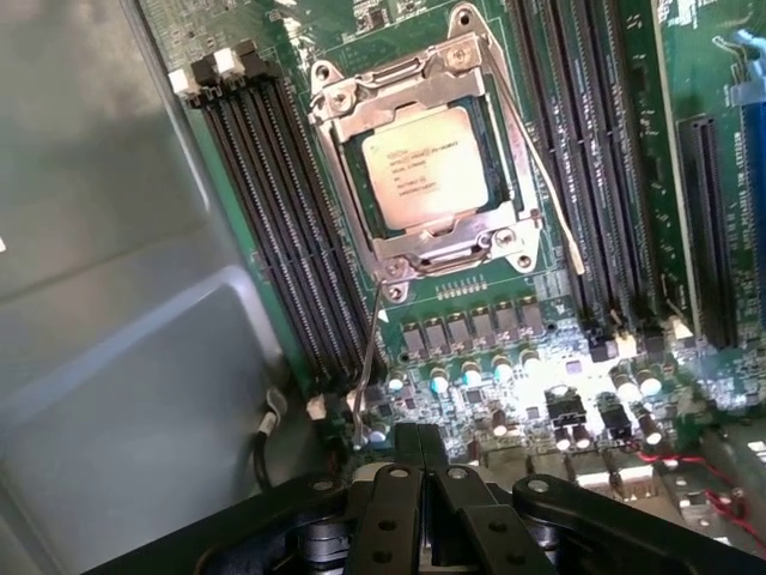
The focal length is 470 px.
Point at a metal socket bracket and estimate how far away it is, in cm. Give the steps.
Position in the image: (450, 71)
Opposite edges: (340, 194), (524, 127)
Span in pixels = √((524 - 340)² + (194 - 127)²) = 196 px
True span ≈ 7.7 cm
Distance from the camera = focal length × true span / span in pixels = 470 × 7.7 / 196 = 18.5 cm
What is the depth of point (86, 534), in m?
0.114
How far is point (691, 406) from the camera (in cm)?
20.5
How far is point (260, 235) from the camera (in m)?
0.208
